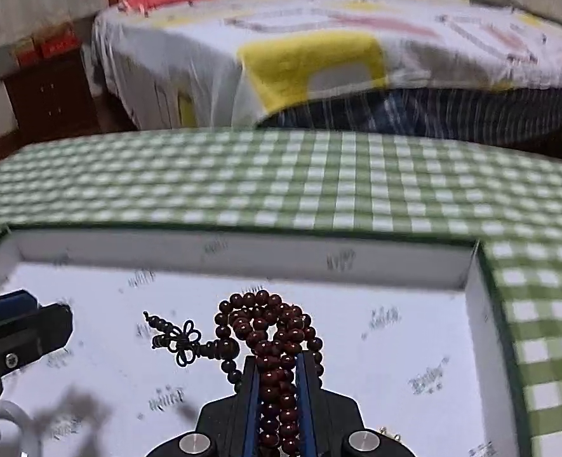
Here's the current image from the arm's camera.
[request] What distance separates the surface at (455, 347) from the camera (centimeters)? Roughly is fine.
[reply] The depth is 18 centimeters.
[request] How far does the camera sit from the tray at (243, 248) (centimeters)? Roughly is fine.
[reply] 22 centimeters from the camera.
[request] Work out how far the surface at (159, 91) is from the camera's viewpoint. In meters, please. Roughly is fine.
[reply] Looks like 0.80 meters.
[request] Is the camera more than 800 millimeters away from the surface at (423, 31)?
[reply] Nope.
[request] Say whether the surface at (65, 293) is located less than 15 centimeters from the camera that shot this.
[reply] Nope.
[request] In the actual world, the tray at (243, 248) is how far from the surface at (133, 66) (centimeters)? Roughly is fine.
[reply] About 101 centimeters.
